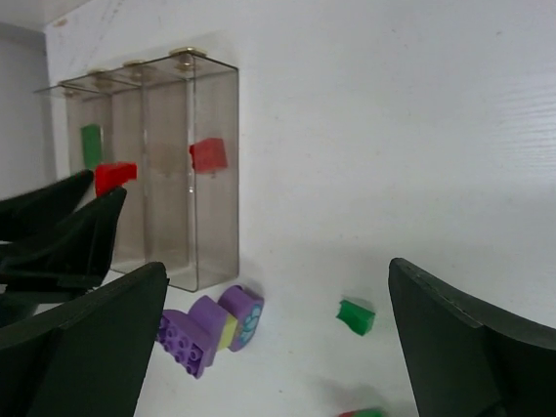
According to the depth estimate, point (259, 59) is 383 mm from the camera.
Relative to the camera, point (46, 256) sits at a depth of 263 mm.
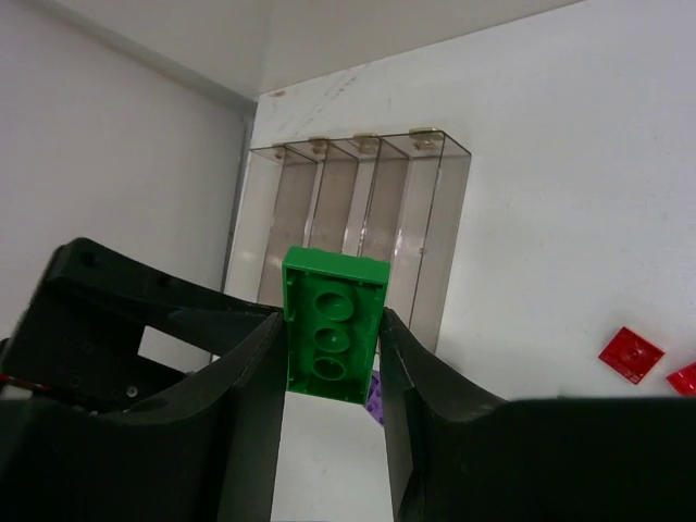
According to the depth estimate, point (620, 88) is 373 mm from the camera.
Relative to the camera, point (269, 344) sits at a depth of 111 mm.
